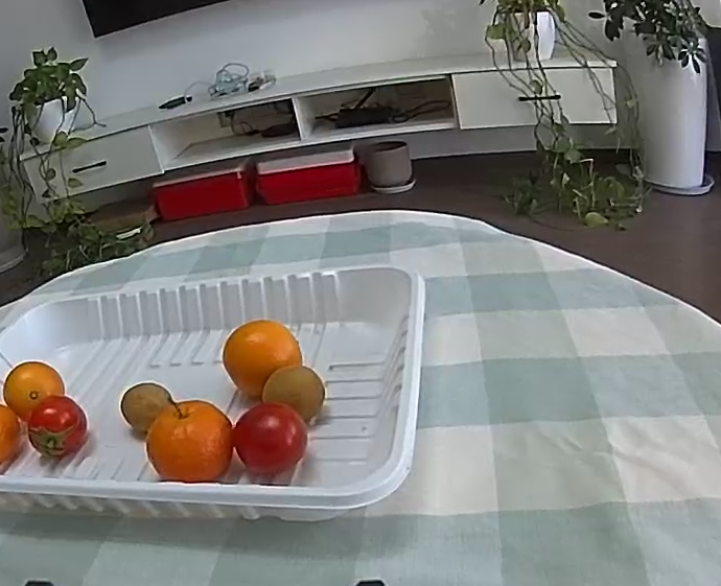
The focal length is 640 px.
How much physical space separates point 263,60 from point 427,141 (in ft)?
2.105

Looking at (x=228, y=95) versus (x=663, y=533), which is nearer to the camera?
(x=663, y=533)

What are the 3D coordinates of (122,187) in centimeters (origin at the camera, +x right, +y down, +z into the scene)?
(-85.3, -41.5, 225.0)

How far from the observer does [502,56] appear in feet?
5.917

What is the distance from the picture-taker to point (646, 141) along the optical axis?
1860 mm

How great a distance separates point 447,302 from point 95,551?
0.240 meters

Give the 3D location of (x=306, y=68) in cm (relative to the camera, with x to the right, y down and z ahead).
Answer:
(-15.2, -79.5, 217.1)

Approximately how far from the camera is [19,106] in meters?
2.013

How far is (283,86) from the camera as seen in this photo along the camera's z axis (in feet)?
6.685

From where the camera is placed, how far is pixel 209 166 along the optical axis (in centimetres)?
216.6

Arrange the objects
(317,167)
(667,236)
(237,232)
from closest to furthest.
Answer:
(237,232) < (667,236) < (317,167)

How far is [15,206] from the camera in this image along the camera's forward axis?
2104 mm

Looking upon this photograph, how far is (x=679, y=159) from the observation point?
1820mm

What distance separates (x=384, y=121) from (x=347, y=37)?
1.207ft

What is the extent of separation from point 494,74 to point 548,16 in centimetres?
25.0

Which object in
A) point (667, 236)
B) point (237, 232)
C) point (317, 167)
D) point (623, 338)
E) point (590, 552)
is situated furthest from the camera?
point (317, 167)

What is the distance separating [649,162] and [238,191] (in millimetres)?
1364

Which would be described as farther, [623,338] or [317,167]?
[317,167]

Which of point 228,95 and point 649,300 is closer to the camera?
point 649,300

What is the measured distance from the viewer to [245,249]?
0.507 m

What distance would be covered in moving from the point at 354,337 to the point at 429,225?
175mm

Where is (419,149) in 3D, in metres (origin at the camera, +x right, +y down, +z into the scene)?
(0.233, -0.532, 2.348)

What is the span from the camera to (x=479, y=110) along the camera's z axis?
1.826 metres
